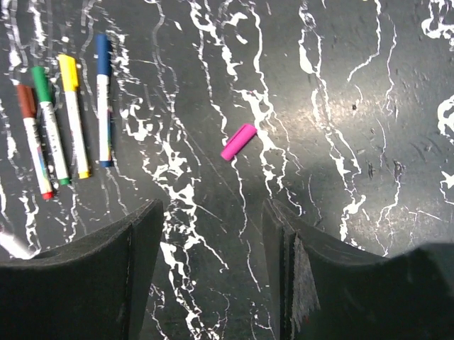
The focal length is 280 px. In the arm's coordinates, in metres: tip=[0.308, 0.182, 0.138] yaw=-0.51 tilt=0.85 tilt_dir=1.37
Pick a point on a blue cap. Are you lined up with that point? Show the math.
Blue cap: pixel (101, 38)
Going straight down, the gripper lands at: (258, 179)
Offset right in the picture ≈ -0.170 m
Offset up in the picture ≈ 0.147 m
Picture right, in the arm's axes = (cos(yaw), sin(yaw)) = (cos(-0.51), sin(-0.51)) = (0.873, -0.488)
Picture up, in the arm's axes = (-sin(yaw), cos(yaw)) = (0.488, 0.873)
Move = offset right × picture right + offset up × picture up = -0.170 × (0.873, -0.488) + 0.147 × (0.488, 0.873) = (-0.077, 0.211) m
New position = tip + move = (0.308, 0.182) + (-0.077, 0.211) = (0.231, 0.393) m
Distance to move = √((-0.077)² + 0.211²) = 0.225 m
Lined up (within 0.02 m)? 0.225 ≥ 0.02, so no
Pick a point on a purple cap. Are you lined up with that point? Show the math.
Purple cap: pixel (248, 131)
Going straight down, the gripper lands at: (258, 179)
Offset right in the picture ≈ -0.008 m
Offset up in the picture ≈ 0.046 m
Picture right, in the arm's axes = (cos(yaw), sin(yaw)) = (cos(-0.51), sin(-0.51)) = (0.873, -0.488)
Picture up, in the arm's axes = (-sin(yaw), cos(yaw)) = (0.488, 0.873)
Move = offset right × picture right + offset up × picture up = -0.008 × (0.873, -0.488) + 0.046 × (0.488, 0.873) = (0.015, 0.044) m
New position = tip + move = (0.308, 0.182) + (0.015, 0.044) = (0.323, 0.226) m
Distance to move = √(0.015² + 0.044²) = 0.046 m
Lined up (within 0.02 m)? 0.046 ≥ 0.02, so no
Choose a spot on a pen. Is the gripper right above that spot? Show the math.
Pen: pixel (41, 85)
Going straight down, the gripper lands at: (258, 179)
Offset right in the picture ≈ -0.255 m
Offset up in the picture ≈ 0.101 m
Picture right, in the arm's axes = (cos(yaw), sin(yaw)) = (cos(-0.51), sin(-0.51)) = (0.873, -0.488)
Picture up, in the arm's axes = (-sin(yaw), cos(yaw)) = (0.488, 0.873)
Move = offset right × picture right + offset up × picture up = -0.255 × (0.873, -0.488) + 0.101 × (0.488, 0.873) = (-0.173, 0.213) m
New position = tip + move = (0.308, 0.182) + (-0.173, 0.213) = (0.135, 0.395) m
Distance to move = √((-0.173)² + 0.213²) = 0.274 m
Lined up (within 0.02 m)? 0.274 ≥ 0.02, so no
